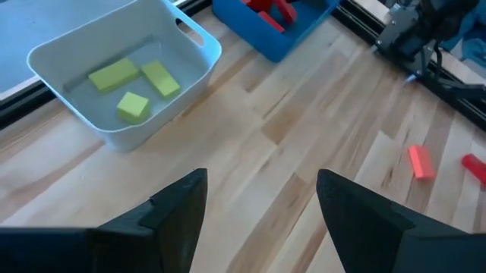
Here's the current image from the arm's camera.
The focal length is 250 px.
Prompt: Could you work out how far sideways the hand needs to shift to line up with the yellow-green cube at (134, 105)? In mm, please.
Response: 156 millimetres left.

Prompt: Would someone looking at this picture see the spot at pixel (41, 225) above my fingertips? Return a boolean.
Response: False.

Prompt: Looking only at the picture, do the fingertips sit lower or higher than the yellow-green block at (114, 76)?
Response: Lower.

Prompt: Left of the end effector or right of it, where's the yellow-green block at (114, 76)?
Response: Left.

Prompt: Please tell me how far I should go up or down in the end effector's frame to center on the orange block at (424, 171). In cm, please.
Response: 14.7 centimetres down.

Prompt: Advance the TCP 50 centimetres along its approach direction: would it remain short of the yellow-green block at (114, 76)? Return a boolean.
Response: False

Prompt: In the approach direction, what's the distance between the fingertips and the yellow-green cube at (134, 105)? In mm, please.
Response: About 218 millimetres.

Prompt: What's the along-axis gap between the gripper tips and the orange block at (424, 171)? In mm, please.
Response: About 291 millimetres.

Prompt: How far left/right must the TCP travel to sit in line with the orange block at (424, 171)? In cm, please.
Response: 30.7 centimetres right.

